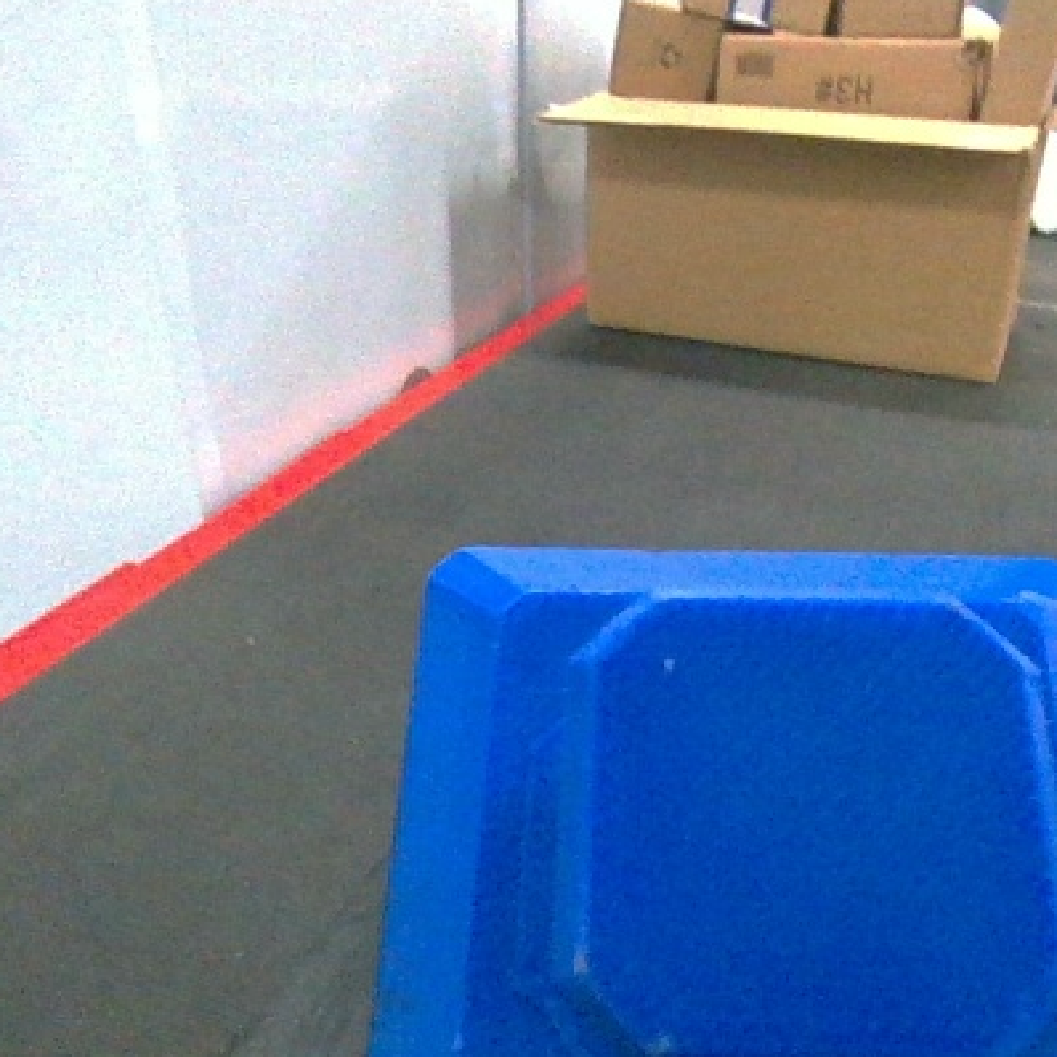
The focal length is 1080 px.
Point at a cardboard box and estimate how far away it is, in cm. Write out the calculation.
Location: (665, 43)
Opposite edges: (617, 45), (714, 60)
Size in pixels = √((714 - 617)² + (60 - 45)²) = 98 px
True size ≈ 10.8 cm
Depth = focal length × true size / size in pixels = 1080 × 10.8 / 98 = 119.0 cm
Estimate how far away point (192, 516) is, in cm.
79.9
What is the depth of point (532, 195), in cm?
127.4
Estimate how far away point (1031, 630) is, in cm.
6.9
